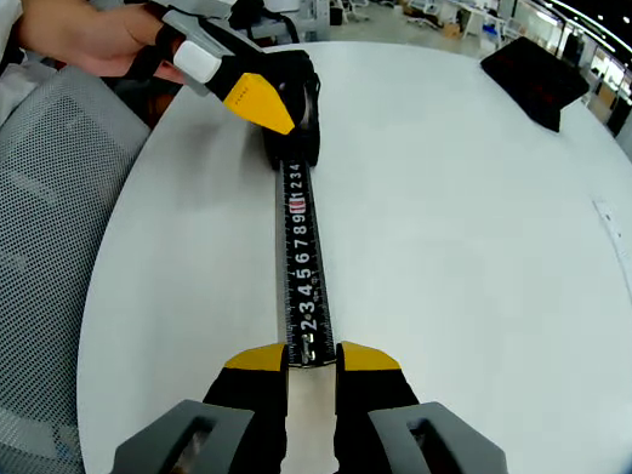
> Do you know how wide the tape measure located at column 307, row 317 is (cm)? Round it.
I'd say 2 cm.
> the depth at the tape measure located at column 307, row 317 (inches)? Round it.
It's roughly 5 in from the lens.
